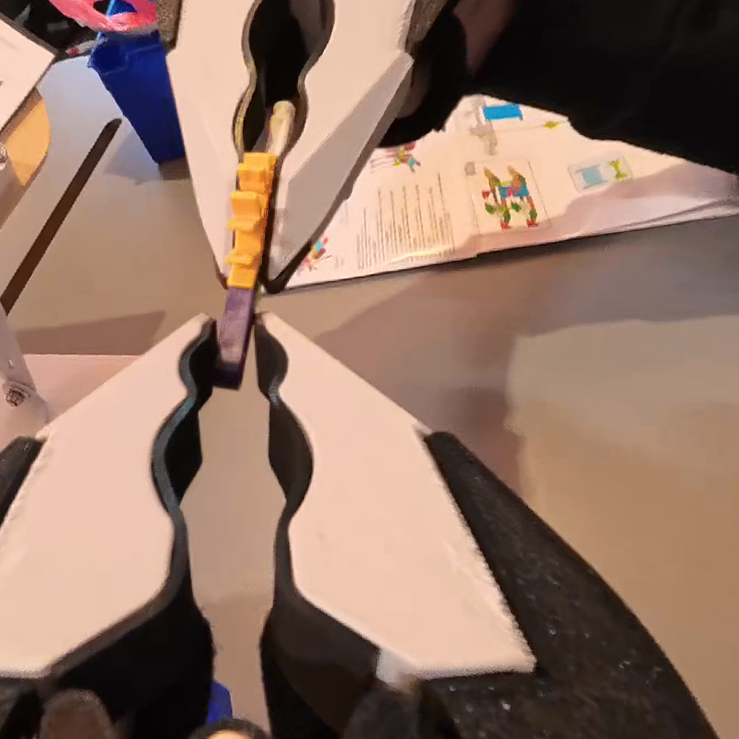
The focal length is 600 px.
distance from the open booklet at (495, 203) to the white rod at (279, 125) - 285 mm
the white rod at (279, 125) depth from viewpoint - 154 mm
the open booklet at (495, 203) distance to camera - 418 mm
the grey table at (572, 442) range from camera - 319 mm
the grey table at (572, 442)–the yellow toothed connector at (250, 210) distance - 233 mm
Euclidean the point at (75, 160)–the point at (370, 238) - 347 mm
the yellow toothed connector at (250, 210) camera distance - 134 mm
